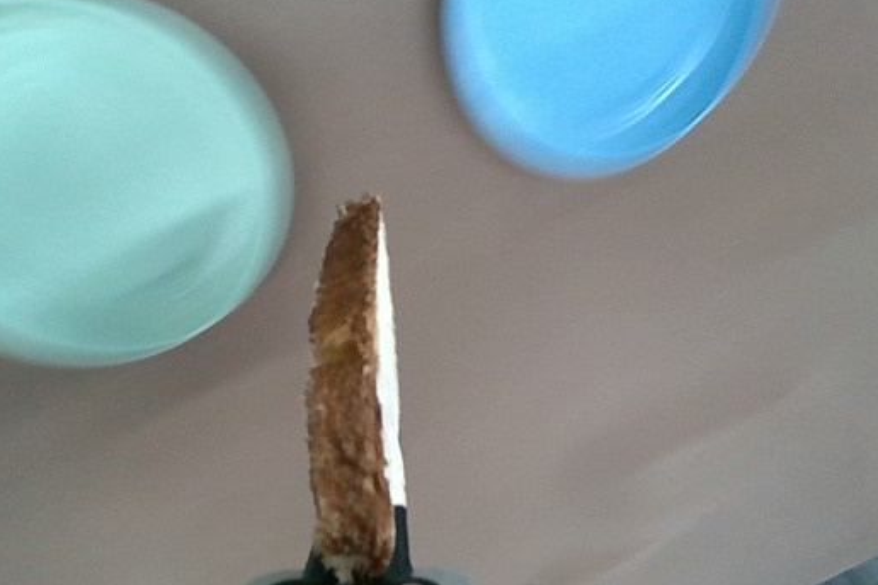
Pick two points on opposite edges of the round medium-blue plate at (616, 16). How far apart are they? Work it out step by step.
True size ≈ 20.3 cm
Opposite edges: (441, 28), (768, 28)
Apparent size = 768 − 441 = 327 px
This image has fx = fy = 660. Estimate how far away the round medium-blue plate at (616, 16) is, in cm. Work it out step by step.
Depth = focal length × true size / apparent size = 660 × 20.3 / 327 = 41.0 cm
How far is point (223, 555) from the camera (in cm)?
51.3
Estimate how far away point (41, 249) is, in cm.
36.5
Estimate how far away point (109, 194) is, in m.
0.36
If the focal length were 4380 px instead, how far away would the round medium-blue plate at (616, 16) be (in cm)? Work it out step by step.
Depth = focal length × true size / apparent size = 4380 × 20.3 / 327 = 271.9 cm
